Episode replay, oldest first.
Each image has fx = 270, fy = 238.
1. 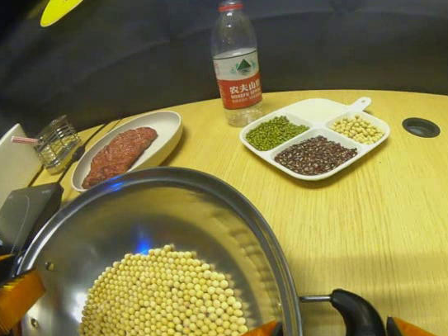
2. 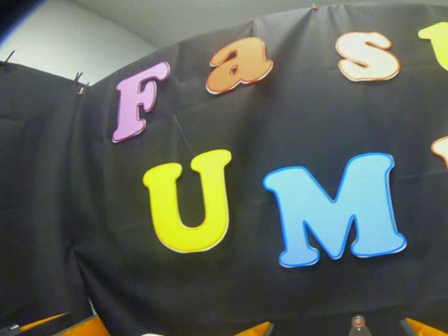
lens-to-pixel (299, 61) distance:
76.5 centimetres
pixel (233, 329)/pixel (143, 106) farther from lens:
Pixel (143, 106)
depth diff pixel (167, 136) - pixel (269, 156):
18.4 centimetres
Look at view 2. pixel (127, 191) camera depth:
90.0 centimetres
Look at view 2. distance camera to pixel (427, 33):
60.0 centimetres
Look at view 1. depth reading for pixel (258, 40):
43.4 centimetres
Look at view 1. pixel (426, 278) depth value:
13.4 centimetres
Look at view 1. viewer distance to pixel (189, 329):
17.0 centimetres
